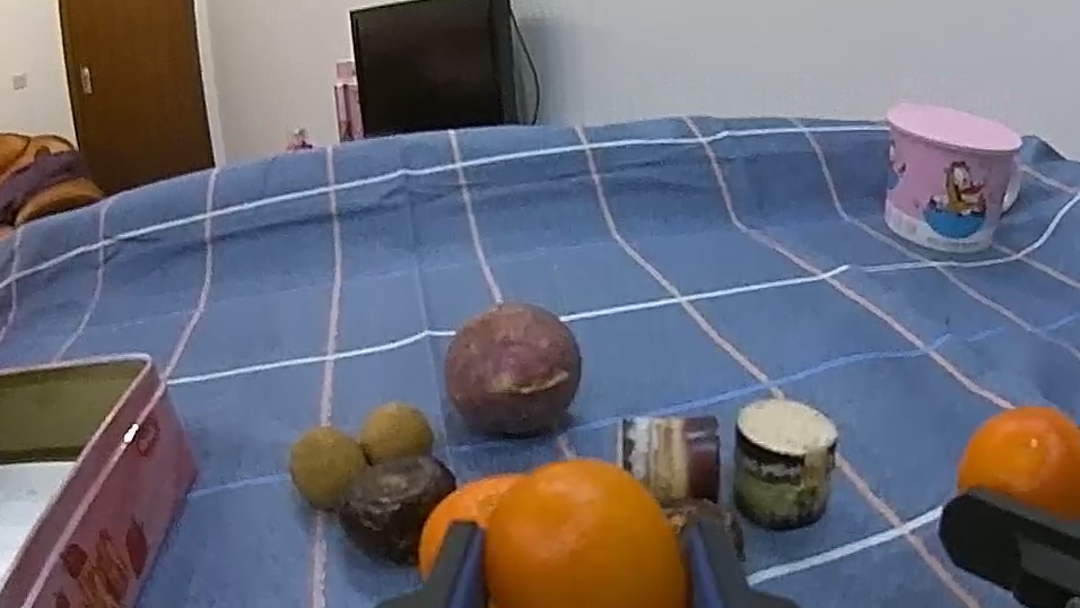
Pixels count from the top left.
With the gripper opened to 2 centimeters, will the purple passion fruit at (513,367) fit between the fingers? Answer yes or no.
No.
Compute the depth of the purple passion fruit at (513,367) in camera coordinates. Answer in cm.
23.3 centimeters.
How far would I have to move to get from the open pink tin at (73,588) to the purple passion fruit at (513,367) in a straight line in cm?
15.9 centimeters.
